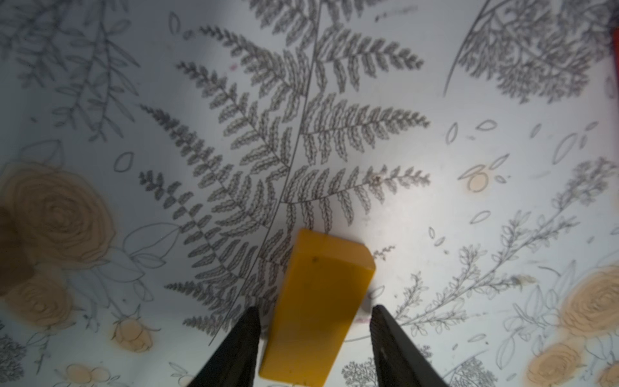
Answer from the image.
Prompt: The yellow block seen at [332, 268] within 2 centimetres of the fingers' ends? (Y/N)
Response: N.

